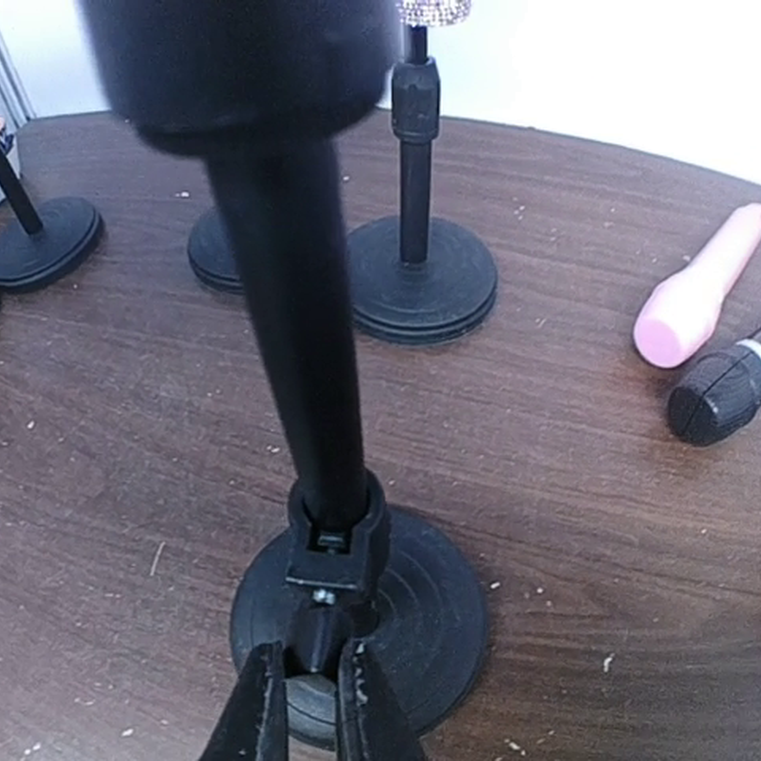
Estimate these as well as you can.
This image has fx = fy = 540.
The pink microphone at column 679, row 317 left of the gripper? Format: JSON
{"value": false}

Determine the left-right offset of the black stand at column 420, row 270 from the fingertips. [centimetres] Format: JSON Count right as positive.
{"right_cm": 6.9}

wrist cam: the pink microphone at column 679, row 317 above or below the jaws' center line, how far
[centimetres] Format: JSON Use signs: + is up.
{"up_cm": 1.7}

Would a 10 cm advance of the TCP along its approach vector fall short of the pink microphone at column 679, row 317? Format: JSON
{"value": true}

